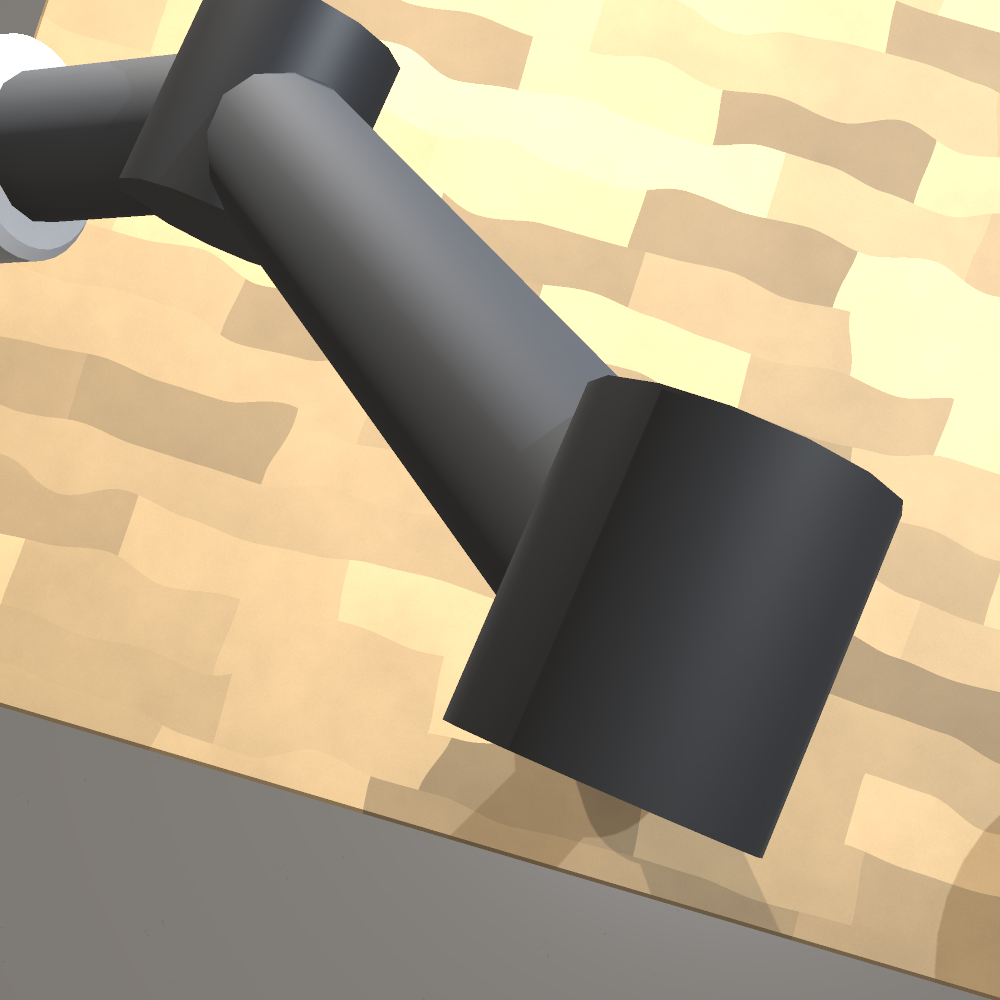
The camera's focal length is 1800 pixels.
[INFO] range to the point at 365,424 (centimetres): 86.2
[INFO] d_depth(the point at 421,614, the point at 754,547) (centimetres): 59.7
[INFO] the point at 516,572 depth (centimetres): 27.2
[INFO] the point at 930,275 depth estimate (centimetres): 87.0
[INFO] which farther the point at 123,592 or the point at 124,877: point at 124,877
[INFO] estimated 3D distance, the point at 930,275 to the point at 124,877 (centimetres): 110.6
